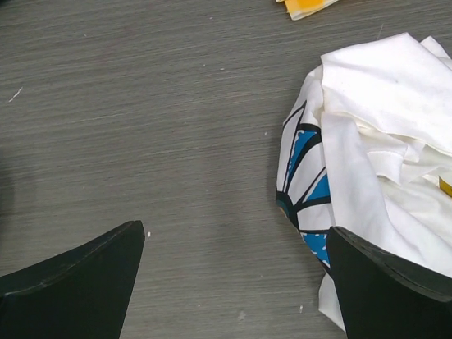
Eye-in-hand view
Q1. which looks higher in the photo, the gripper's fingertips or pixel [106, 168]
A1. pixel [106, 168]

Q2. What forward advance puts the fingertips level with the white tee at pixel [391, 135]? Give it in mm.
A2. 166

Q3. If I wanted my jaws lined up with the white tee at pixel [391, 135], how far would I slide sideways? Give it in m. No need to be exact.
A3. 0.15 right

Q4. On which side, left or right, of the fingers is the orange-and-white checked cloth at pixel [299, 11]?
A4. right

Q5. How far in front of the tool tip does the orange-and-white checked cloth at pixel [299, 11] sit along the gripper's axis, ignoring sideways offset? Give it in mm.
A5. 303

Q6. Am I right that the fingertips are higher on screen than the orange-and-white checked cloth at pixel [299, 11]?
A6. no

